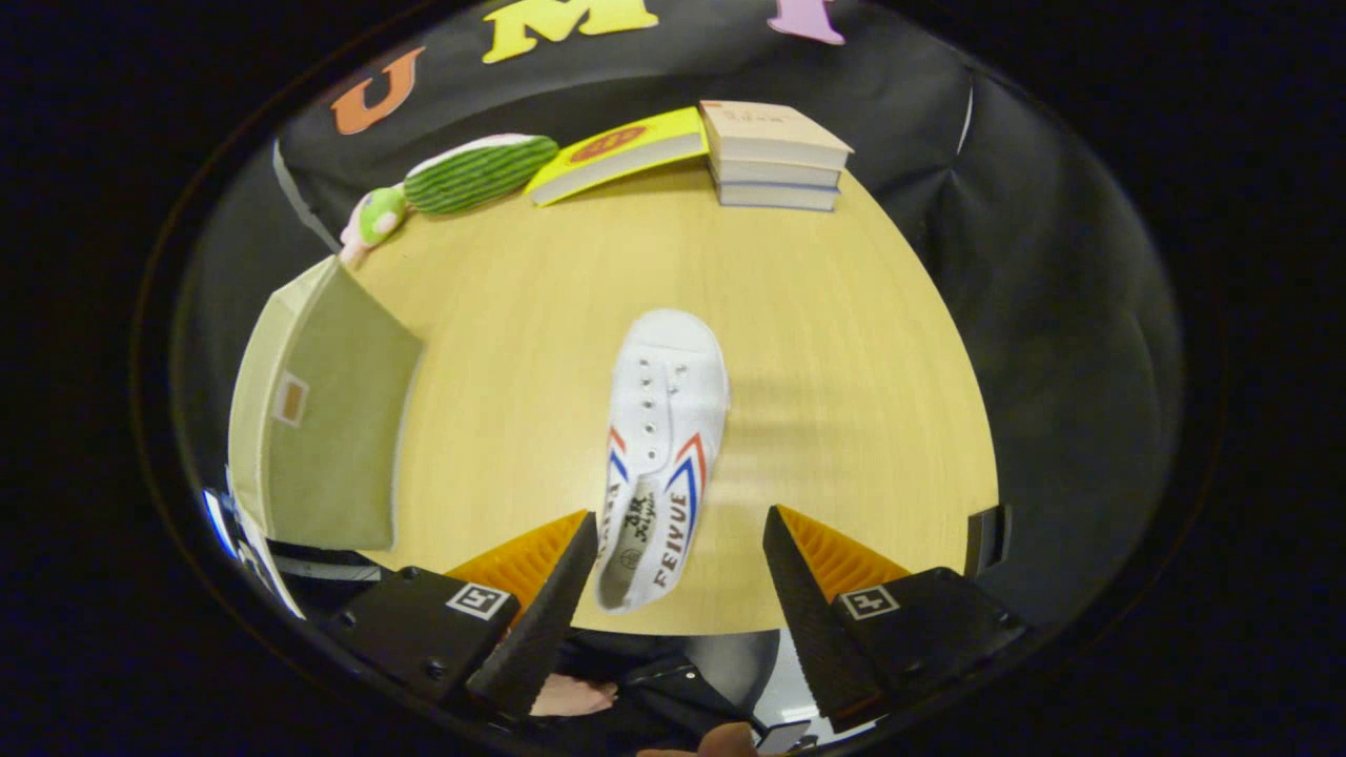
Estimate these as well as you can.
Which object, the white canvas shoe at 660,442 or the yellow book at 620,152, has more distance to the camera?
the yellow book
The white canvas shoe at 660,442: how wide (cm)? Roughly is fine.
around 7 centimeters
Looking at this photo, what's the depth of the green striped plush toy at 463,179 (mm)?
around 345 millimeters
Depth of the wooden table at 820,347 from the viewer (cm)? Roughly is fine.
around 30 centimeters
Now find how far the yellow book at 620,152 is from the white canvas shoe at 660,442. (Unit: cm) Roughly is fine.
around 42 centimeters
